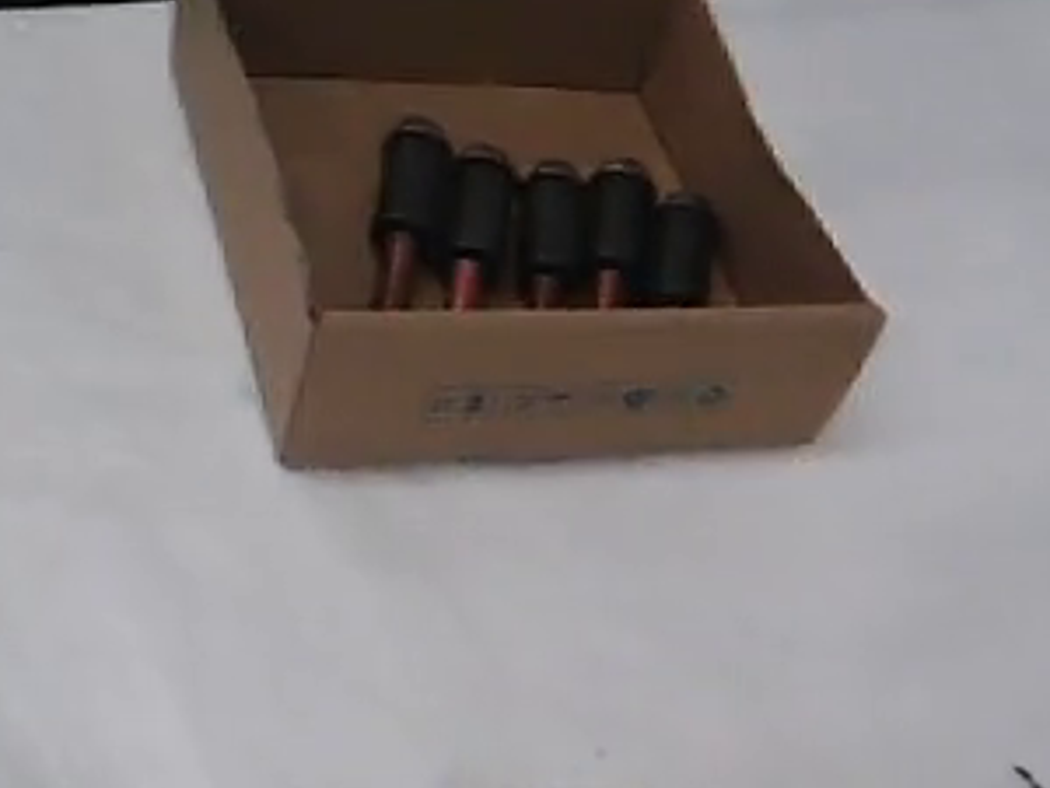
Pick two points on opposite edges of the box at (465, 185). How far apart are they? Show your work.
Actual size ≈ 15.6 cm
Opposite edges: (206, 197), (787, 171)
Size in pixels = √((787 - 206)² + (197 - 171)²) = 582 px
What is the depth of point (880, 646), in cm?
43.2
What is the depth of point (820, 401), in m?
0.456
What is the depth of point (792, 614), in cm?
43.2
